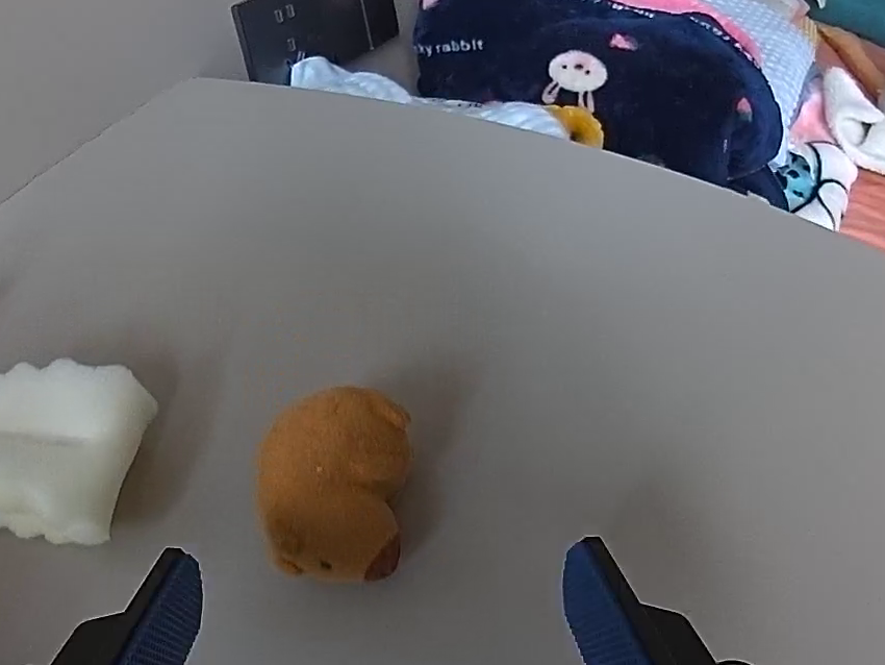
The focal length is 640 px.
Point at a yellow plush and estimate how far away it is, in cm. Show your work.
Position in the image: (338, 450)
Endpoints: (325, 578), (340, 387)
Apparent size = sqrt((340 - 325)**2 + (578 - 387)**2) = 192 px
Actual size ~ 4.4 cm
Distance from the camera = focal length * actual size / apparent size = 640 * 4.4 / 192 = 14.7 cm
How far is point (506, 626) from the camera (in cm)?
13.7
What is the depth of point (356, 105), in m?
0.32
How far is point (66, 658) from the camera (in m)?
0.08
